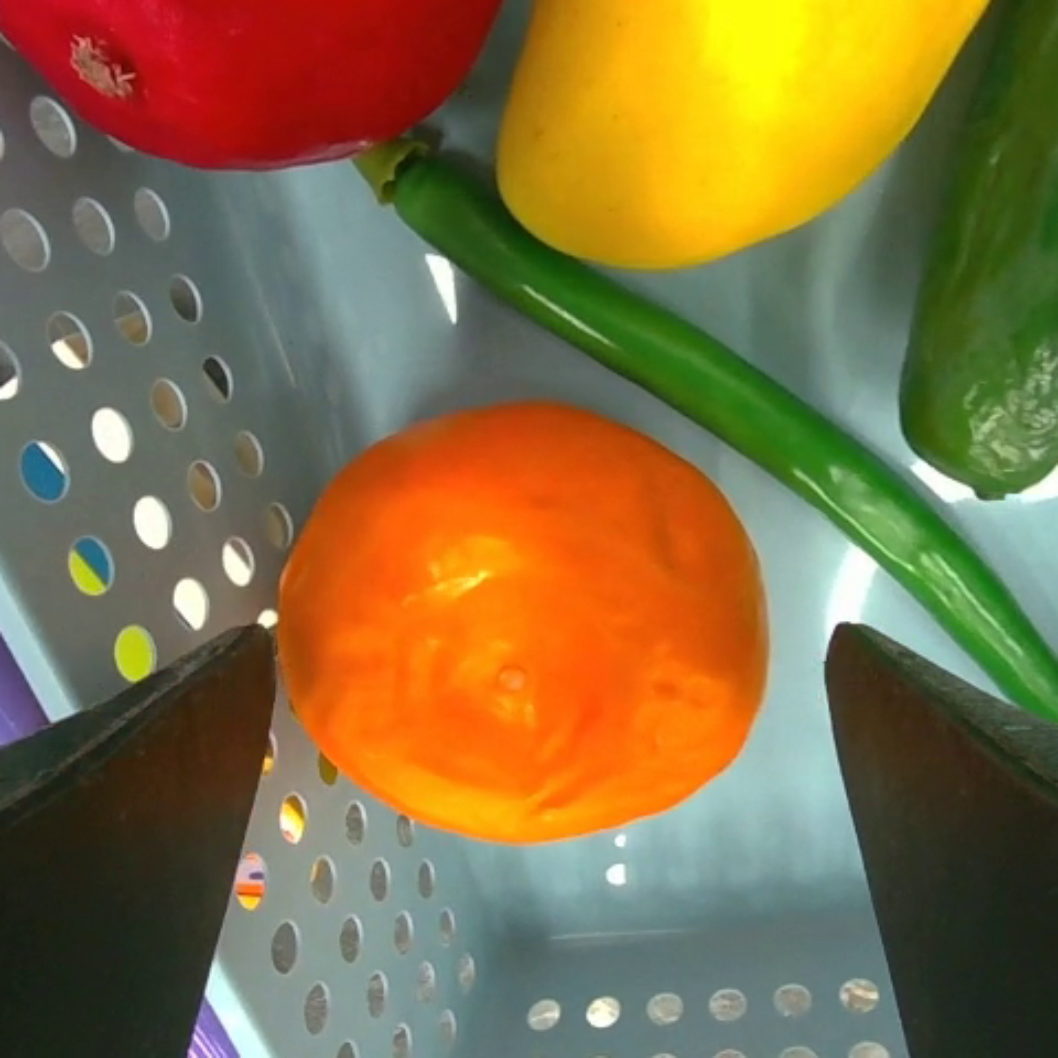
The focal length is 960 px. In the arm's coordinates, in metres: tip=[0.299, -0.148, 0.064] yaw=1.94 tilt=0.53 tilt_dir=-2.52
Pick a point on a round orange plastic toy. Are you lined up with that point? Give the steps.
Round orange plastic toy: at (523, 600)
Spot straight below the gripper: (549, 650)
Error right in the image ≈ -0.003 m
Error up in the image ≈ 0.011 m
Image right, in the arm's axes = (cos(yaw), sin(yaw)) = (cos(1.94), sin(1.94)) = (-0.361, 0.933)
Image up, in the arm's axes = (-sin(yaw), cos(yaw)) = (-0.933, -0.361)
Move = error right × image right + error up × image up = -0.003 × (-0.361, 0.933) + 0.011 × (-0.933, -0.361) = (-0.009, -0.007) m
Target = tip + move = (0.299, -0.148) + (-0.009, -0.007) = (0.290, -0.155) m
Length of the move = √((-0.009)² + (-0.007)²) = 0.011 m
Lined up (within 0.02 m)? 0.011 < 0.02, so yes
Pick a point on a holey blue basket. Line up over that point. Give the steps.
Holey blue basket: at (146, 331)
Spot straight below the gripper: (549, 650)
Error right in the image ≈ -0.069 m
Error up in the image ≈ 0.046 m
Image right, in the arm's axes = (cos(yaw), sin(yaw)) = (cos(1.94), sin(1.94)) = (-0.361, 0.933)
Image up, in the arm's axes = (-sin(yaw), cos(yaw)) = (-0.933, -0.361)
Move = error right × image right + error up × image up = -0.069 × (-0.361, 0.933) + 0.046 × (-0.933, -0.361) = (-0.018, -0.081) m
Target = tip + move = (0.299, -0.148) + (-0.018, -0.081) = (0.281, -0.229) m
Length of the move = √((-0.018)² + (-0.081)²) = 0.083 m
Lined up to begin with (within 0.02 m)? 0.083 ≥ 0.02, so no
